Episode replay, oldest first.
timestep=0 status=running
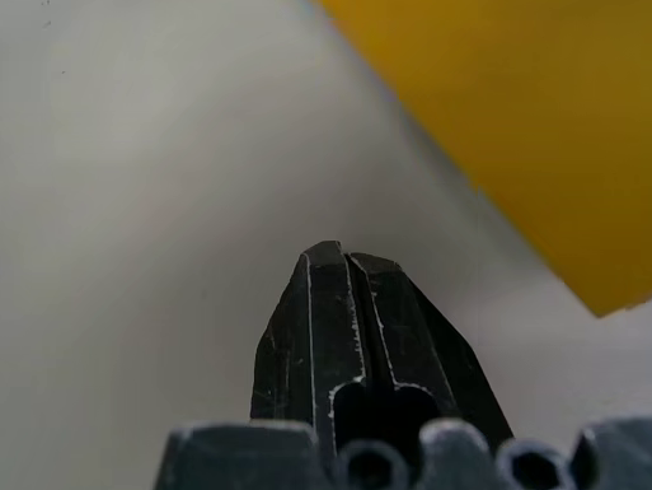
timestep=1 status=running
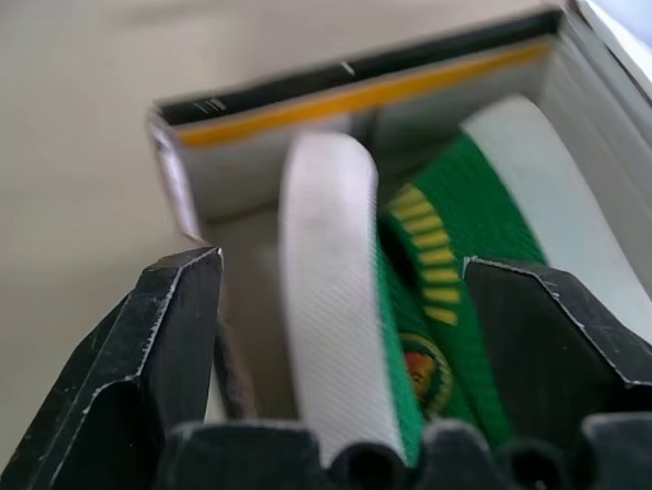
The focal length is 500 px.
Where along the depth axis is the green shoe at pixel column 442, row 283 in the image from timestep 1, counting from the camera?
14.8 centimeters

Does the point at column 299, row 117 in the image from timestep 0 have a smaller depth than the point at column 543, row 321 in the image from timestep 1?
No

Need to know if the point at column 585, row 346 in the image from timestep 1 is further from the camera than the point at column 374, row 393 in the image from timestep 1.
No

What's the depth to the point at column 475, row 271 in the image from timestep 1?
11.1 centimeters

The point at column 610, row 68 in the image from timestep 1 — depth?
14.3 centimeters

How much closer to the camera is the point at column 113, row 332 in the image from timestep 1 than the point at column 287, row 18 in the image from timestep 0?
5.5 centimeters

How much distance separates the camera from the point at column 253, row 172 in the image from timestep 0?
11.2 centimeters

